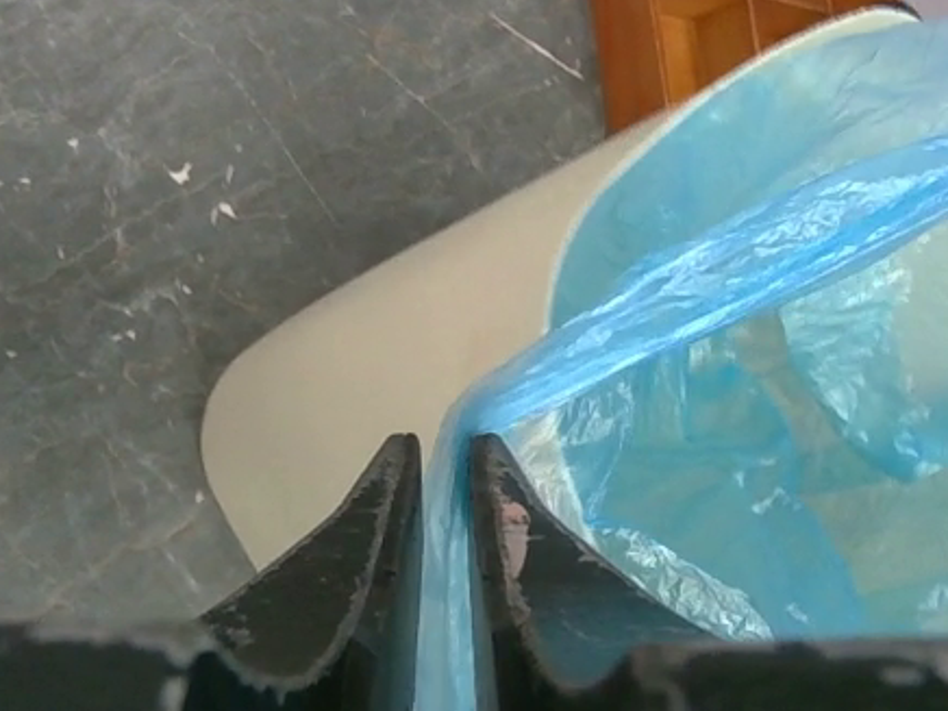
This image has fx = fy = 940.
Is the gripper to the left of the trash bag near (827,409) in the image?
Yes

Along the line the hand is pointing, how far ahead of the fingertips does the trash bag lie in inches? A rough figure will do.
4 in

